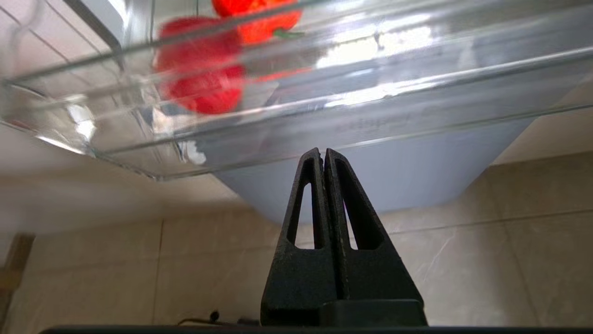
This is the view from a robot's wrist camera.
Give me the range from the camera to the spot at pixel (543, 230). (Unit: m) 0.901
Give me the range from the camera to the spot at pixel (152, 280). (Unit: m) 1.081
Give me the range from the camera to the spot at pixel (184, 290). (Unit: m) 1.048
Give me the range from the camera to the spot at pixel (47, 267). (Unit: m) 1.178
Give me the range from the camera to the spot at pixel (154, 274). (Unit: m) 1.089
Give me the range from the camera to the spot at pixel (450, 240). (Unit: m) 0.942
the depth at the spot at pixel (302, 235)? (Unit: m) 0.964
